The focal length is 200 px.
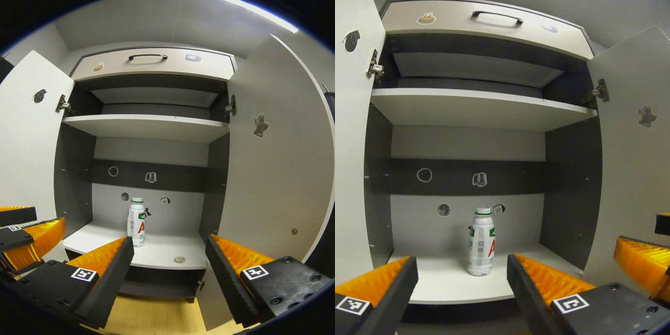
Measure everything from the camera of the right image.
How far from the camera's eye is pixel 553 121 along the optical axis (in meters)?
0.500

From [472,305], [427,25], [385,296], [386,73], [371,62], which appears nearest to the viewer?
[385,296]

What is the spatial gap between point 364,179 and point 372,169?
0.178 feet

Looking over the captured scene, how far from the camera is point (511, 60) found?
1.462 feet

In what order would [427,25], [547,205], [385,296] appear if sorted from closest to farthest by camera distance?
[385,296] → [427,25] → [547,205]

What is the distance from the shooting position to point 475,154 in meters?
0.583

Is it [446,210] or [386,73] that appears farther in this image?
[446,210]

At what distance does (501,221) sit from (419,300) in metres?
0.372

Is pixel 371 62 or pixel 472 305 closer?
pixel 371 62

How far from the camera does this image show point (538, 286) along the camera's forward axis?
3.84 inches

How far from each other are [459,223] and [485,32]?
22.58 inches

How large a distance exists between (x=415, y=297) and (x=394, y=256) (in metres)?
0.217

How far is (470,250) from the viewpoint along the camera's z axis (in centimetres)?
42.4

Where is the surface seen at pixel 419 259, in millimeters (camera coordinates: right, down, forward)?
(-221, 302, 468)

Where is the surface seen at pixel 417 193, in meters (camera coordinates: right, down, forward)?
(-0.243, 0.085, 0.524)

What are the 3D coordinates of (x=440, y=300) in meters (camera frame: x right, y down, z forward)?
(-0.105, 0.306, 0.298)

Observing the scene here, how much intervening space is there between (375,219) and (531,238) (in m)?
0.503

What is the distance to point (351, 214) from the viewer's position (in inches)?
8.10

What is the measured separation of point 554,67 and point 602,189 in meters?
0.366

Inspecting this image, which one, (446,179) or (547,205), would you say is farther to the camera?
(547,205)

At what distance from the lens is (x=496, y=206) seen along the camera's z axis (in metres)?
0.600

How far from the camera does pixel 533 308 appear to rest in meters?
0.078

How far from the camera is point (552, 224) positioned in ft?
1.954
